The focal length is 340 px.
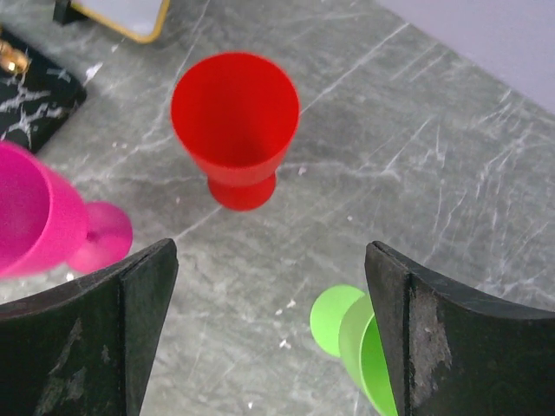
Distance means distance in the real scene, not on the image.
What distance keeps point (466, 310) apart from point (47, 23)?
0.50 meters

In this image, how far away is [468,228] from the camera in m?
0.40

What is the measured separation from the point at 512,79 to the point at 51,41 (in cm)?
56.3

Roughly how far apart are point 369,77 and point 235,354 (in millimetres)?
356

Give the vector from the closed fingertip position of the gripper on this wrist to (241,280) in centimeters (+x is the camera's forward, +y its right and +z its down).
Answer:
(21.1, -4.2, 6.2)

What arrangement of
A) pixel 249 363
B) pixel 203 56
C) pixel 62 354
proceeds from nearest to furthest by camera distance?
pixel 62 354, pixel 249 363, pixel 203 56

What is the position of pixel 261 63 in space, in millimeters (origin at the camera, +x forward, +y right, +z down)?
(231, -15, -96)

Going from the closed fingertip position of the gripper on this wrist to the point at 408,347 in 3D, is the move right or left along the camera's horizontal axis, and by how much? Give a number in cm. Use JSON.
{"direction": "right", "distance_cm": 4.0}

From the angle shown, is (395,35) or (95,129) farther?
(395,35)

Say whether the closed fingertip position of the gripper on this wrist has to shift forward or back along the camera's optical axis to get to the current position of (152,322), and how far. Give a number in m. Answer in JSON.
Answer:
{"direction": "back", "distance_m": 0.031}

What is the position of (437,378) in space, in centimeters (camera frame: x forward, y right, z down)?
(8.3, 3.8, 4.3)

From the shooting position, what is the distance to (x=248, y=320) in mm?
354

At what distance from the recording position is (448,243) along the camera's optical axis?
0.40m

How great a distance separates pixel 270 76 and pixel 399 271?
6.89 inches

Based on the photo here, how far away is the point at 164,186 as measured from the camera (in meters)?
0.37

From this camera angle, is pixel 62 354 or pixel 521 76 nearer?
pixel 62 354

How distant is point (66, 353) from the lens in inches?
2.79

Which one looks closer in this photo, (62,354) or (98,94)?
(62,354)

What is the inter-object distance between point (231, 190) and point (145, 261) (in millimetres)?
261

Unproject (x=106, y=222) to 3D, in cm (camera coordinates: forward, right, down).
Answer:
(35.1, -18.4, 1.7)

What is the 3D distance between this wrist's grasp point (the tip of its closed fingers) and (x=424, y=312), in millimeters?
72

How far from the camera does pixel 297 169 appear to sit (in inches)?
15.35

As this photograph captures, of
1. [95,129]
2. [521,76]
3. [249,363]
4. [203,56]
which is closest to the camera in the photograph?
[249,363]

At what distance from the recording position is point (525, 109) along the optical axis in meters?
0.44

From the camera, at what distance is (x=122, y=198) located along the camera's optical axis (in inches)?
14.19

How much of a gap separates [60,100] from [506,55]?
1.699 feet

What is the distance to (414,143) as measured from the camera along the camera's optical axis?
0.41 m
